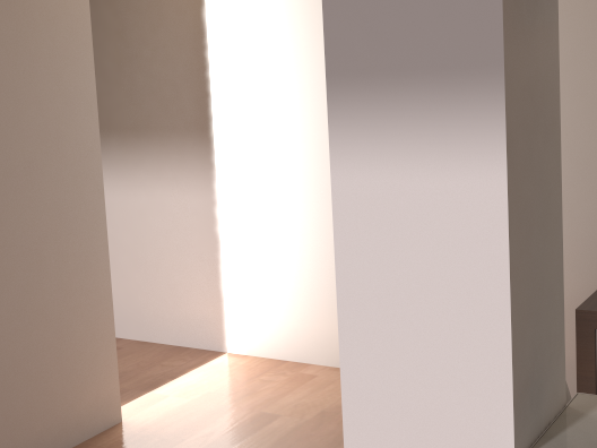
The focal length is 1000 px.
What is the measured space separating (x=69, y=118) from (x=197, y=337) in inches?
82.3

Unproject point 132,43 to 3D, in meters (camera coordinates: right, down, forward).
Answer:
(-1.03, -1.12, 6.12)

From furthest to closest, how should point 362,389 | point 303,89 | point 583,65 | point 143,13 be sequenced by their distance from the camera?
point 143,13 > point 303,89 > point 583,65 > point 362,389

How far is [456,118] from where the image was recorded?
6.95 feet

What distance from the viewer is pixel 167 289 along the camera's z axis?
20.7 ft

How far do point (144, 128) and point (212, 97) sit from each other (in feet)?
1.82

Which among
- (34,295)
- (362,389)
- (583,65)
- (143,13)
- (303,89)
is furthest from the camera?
(143,13)

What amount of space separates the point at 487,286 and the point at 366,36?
59 centimetres

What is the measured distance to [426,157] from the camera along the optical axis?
2.17 m

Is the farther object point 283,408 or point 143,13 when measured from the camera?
point 143,13

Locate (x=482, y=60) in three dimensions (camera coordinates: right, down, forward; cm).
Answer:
(37, -33, 207)

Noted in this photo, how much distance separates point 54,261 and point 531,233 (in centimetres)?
285

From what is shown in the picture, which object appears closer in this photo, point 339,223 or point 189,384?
point 339,223

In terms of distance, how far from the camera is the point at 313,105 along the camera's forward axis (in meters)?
5.59

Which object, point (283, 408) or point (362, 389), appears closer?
point (362, 389)

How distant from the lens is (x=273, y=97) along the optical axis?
18.7 ft

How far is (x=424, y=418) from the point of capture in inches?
89.6

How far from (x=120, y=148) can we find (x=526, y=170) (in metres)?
4.44

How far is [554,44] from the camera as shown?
2357 millimetres

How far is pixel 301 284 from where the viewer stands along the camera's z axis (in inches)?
230

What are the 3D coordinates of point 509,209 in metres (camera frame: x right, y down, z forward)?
(0.43, -0.03, 2.11)

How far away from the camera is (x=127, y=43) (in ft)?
20.2

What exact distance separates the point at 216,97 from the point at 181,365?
1.60m
